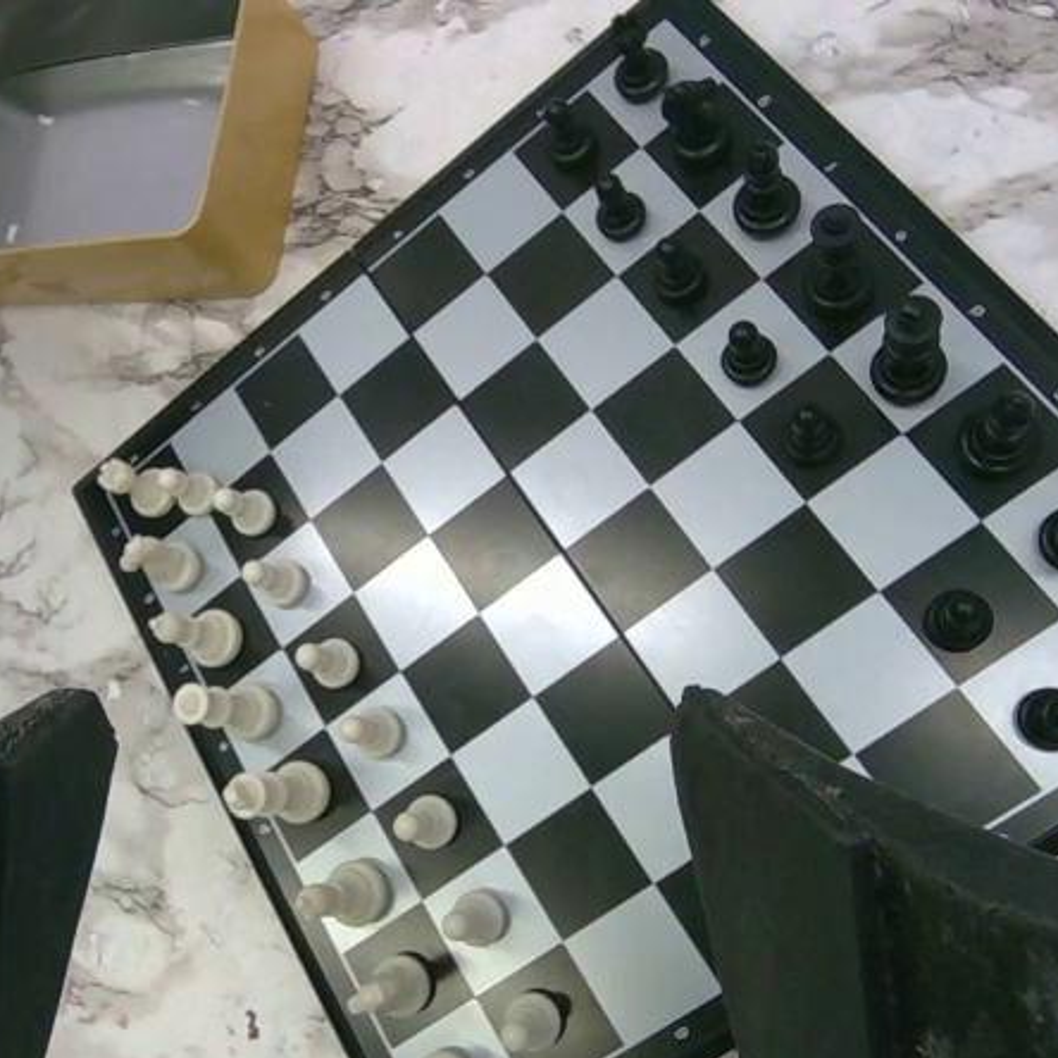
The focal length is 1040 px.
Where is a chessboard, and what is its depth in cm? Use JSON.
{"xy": [658, 439], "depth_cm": 31.2}
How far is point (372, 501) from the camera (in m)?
0.346
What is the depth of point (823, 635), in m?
0.284
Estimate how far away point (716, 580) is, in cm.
29.8
